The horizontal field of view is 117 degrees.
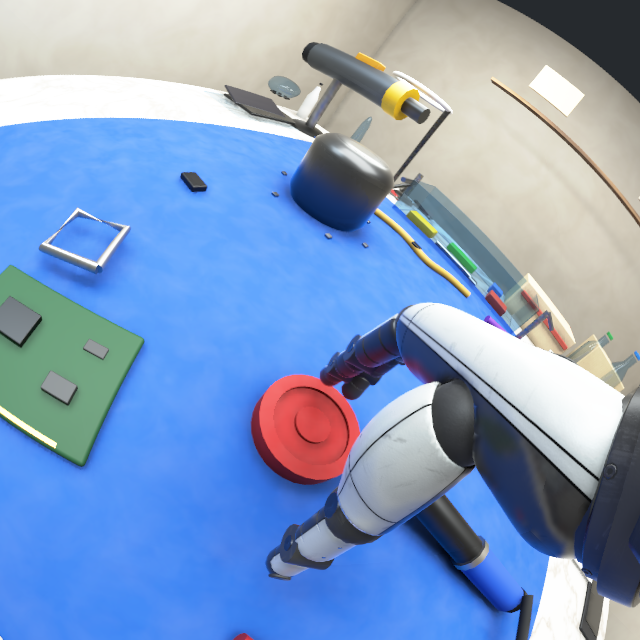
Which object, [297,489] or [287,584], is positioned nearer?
[287,584]

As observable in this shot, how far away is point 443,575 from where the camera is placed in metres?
0.244

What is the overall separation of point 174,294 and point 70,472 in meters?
0.208

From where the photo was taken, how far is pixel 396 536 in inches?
10.14

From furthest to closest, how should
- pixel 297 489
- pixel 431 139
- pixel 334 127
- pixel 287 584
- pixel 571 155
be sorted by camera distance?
pixel 334 127 > pixel 431 139 > pixel 571 155 > pixel 297 489 > pixel 287 584

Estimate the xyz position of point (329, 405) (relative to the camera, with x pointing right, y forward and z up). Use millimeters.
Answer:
(9, 304, -85)

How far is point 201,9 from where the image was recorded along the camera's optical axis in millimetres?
1121

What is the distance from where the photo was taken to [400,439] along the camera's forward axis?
0.317 feet

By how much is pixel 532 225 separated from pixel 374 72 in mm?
1957

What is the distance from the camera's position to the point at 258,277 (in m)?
0.398

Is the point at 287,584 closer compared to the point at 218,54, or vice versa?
the point at 287,584

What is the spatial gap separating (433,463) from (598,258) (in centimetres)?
283.1

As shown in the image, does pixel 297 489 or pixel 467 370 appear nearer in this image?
pixel 467 370

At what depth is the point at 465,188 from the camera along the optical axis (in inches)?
91.03

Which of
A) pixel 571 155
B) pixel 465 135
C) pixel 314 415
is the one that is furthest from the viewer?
pixel 465 135

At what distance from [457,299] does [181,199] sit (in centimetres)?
66.0

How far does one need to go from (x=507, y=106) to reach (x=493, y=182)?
0.708 meters

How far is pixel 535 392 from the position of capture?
70mm

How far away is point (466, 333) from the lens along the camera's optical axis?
0.109m

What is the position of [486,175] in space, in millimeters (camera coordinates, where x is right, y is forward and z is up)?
(1394, 2165, 1210)

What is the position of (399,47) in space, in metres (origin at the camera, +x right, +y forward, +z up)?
(0.762, 2.120, 2.613)

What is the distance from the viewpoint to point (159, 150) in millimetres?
475

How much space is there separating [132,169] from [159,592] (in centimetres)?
54.1
